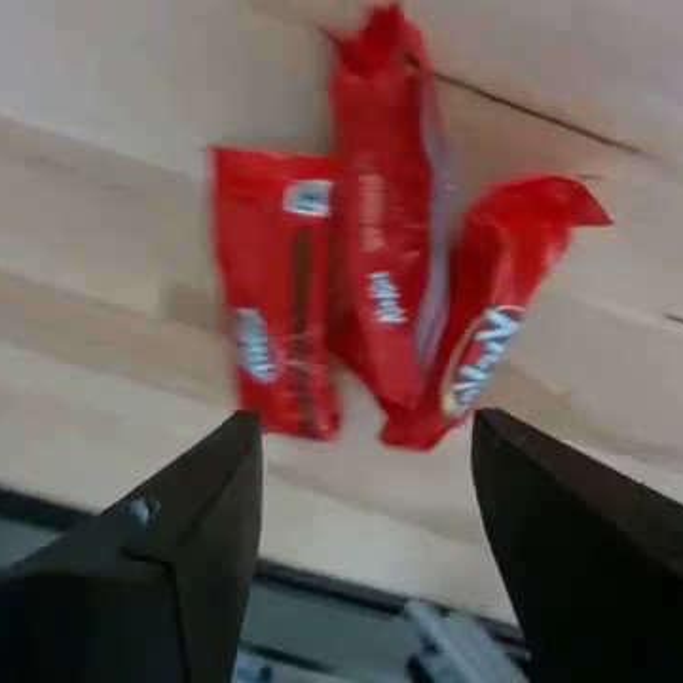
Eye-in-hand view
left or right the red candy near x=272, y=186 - Left.
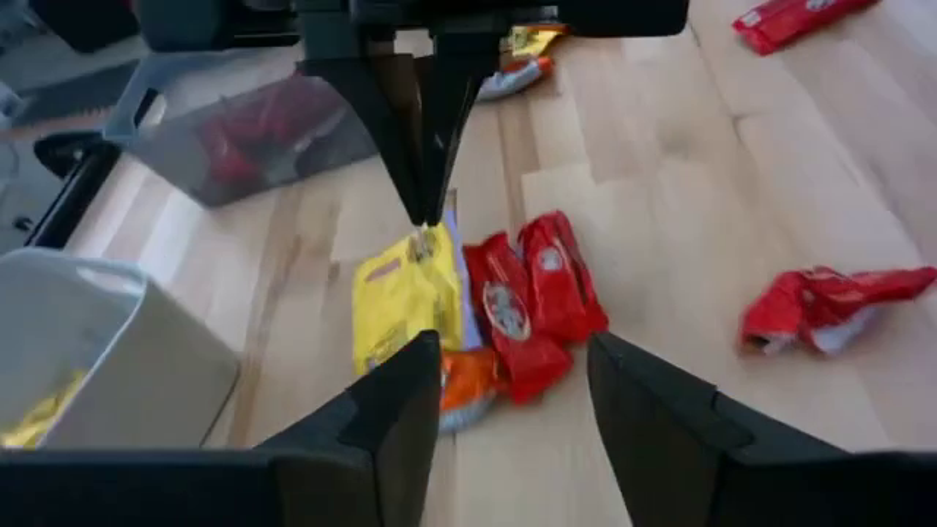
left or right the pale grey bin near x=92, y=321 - Left.
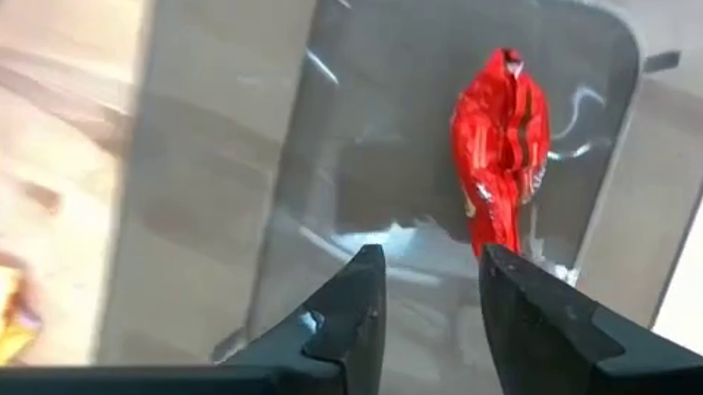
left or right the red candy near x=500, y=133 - Right.
